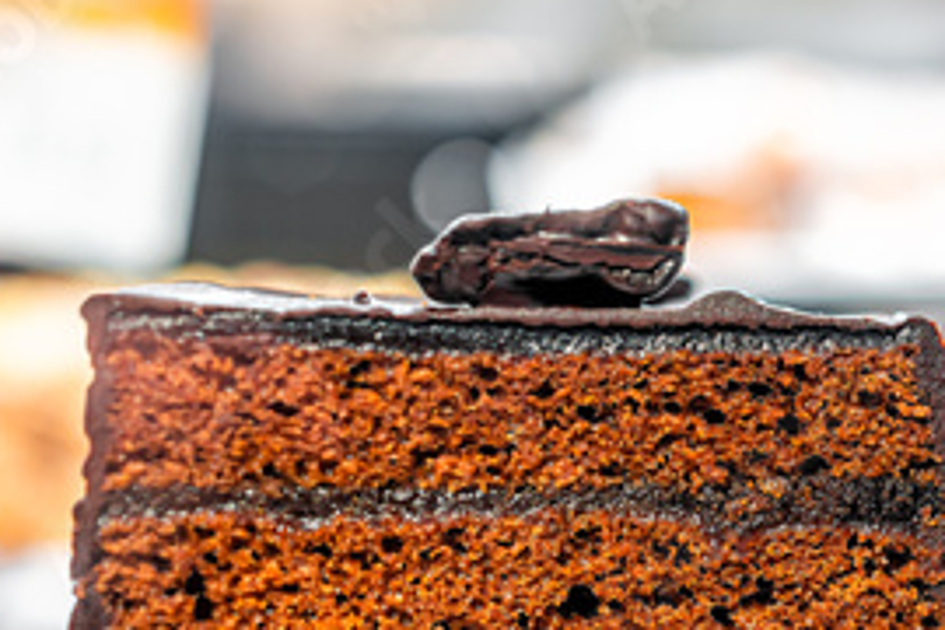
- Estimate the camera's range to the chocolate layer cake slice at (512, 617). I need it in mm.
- The camera is separated from the chocolate layer cake slice at (512, 617) by 183 mm.
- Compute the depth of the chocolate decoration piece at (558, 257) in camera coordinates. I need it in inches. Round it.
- From the lens, the chocolate decoration piece at (558, 257) is about 7 in away.
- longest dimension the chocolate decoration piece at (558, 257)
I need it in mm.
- The span of the chocolate decoration piece at (558, 257) along its longest direction is 27 mm.
